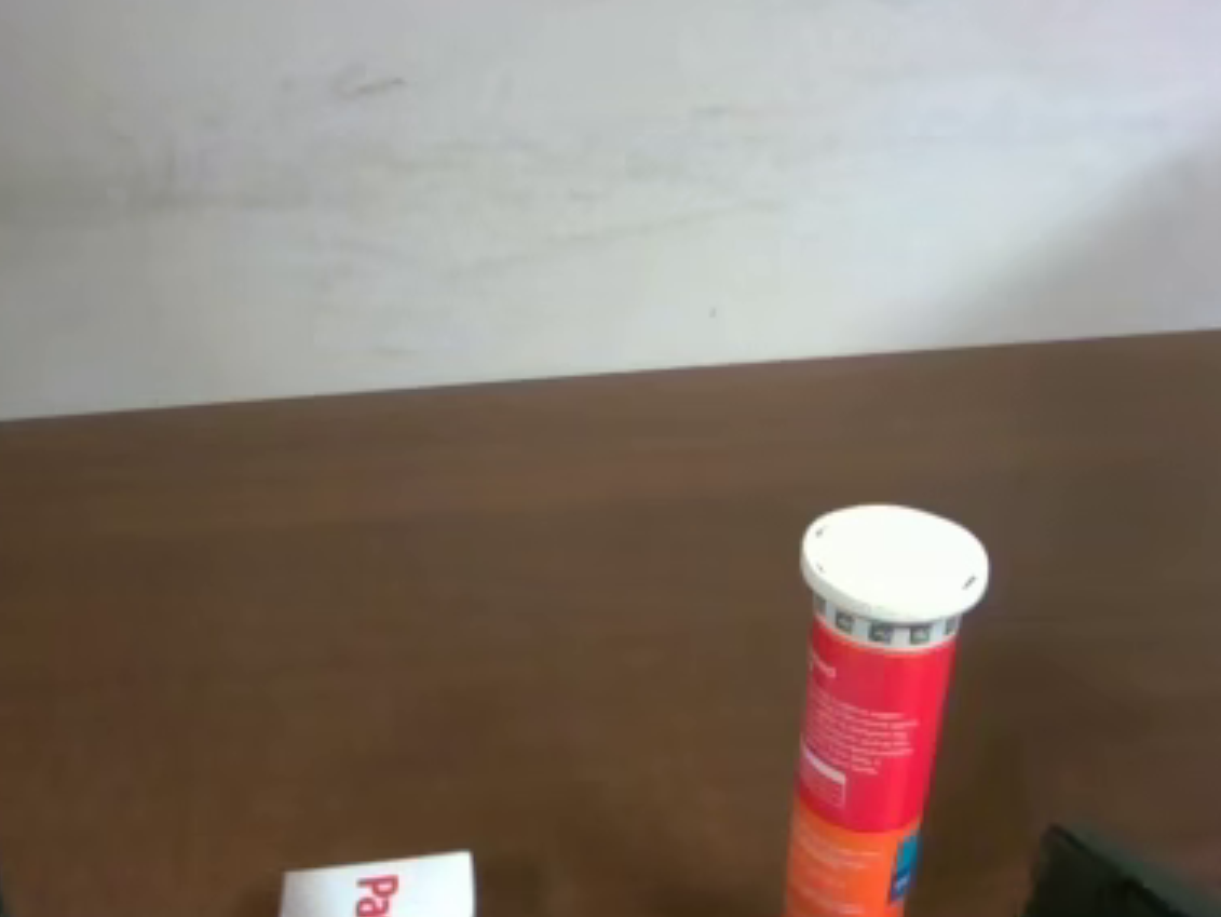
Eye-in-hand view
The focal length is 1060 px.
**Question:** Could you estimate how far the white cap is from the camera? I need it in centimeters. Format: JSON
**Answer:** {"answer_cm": 20.0}

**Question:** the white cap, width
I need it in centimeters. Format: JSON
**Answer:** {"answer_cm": 3.4}

